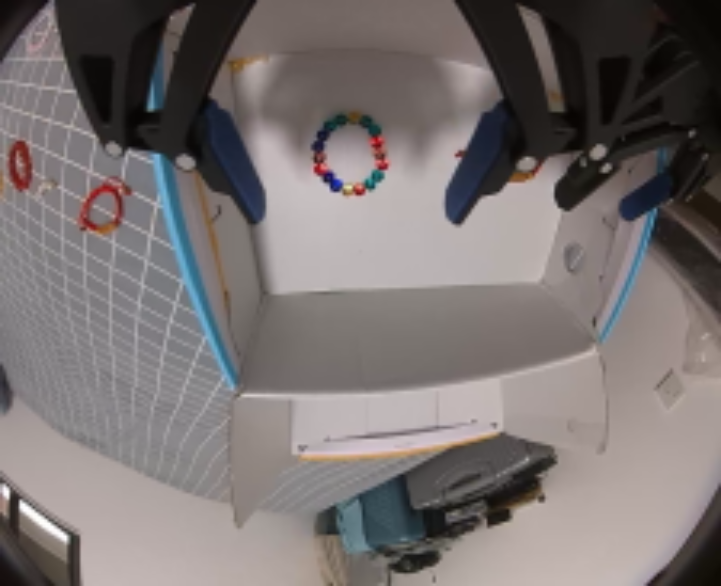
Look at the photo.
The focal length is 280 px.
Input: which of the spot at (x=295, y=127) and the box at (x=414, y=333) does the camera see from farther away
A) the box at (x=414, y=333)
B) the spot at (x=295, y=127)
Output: A)
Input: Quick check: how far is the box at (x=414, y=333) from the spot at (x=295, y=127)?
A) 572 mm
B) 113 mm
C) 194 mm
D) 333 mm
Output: C)
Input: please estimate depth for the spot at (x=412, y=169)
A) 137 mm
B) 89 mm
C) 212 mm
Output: C)
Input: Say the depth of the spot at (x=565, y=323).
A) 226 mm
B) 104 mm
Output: A)
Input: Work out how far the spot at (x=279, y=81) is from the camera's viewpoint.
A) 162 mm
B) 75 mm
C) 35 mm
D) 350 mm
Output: A)
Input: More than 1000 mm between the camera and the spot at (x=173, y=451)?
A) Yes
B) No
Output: B)
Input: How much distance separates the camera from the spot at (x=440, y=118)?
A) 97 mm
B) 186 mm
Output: B)
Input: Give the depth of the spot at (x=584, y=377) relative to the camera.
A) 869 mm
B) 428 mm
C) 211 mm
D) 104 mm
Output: C)
